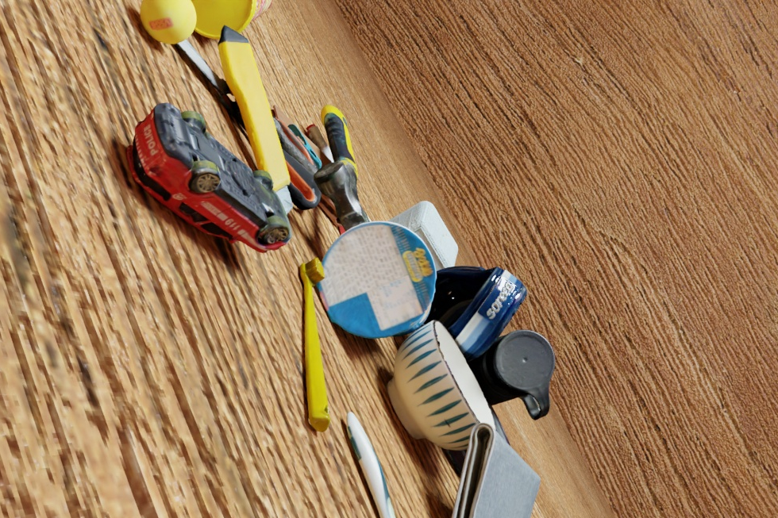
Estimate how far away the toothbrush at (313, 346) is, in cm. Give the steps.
Edges: (312, 258), (319, 432)
Actual size across the view ~ 12.3 cm
Apparent size = sqrt((319 - 312)**2 + (432 - 258)**2) = 174 px
Focal length ~ 730 px
Depth = focal length * actual size / apparent size = 730 * 12.3 / 174 = 51.6 cm
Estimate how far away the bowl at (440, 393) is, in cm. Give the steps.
Edges: (403, 341), (464, 449)
Actual size across the view ~ 11.1 cm
Apparent size = sqrt((464 - 403)**2 + (449 - 341)**2) = 124 px
Depth = focal length * actual size / apparent size = 730 * 11.1 / 124 = 65.3 cm
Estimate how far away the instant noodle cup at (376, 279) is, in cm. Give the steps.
Edges: (317, 284), (435, 284)
Actual size across the view ~ 10.5 cm
Apparent size = 435 - 317 = 118 px
Depth = focal length * actual size / apparent size = 730 * 10.5 / 118 = 65.0 cm
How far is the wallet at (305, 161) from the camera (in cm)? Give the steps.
Edges: (273, 108), (338, 227)
Actual size across the view ~ 14.6 cm
Apparent size = sqrt((338 - 273)**2 + (227 - 108)**2) = 136 px
Depth = focal length * actual size / apparent size = 730 * 14.6 / 136 = 78.4 cm
